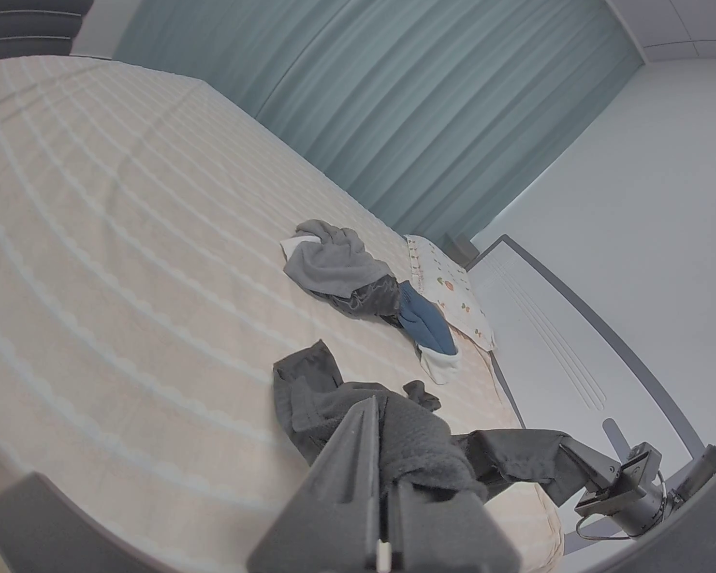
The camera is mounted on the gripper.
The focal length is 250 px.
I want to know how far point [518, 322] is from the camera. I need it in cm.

95.0

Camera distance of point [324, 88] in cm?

128.0

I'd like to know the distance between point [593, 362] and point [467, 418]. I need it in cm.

48.3

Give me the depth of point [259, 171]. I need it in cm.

74.4

